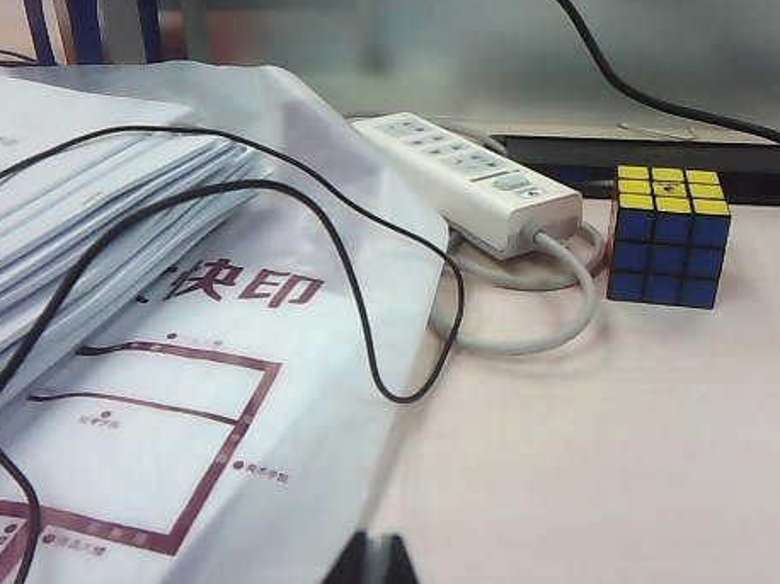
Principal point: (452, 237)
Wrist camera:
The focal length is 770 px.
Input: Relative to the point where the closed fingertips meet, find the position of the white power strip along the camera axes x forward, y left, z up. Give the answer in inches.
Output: (14.7, -0.8, 2.9)
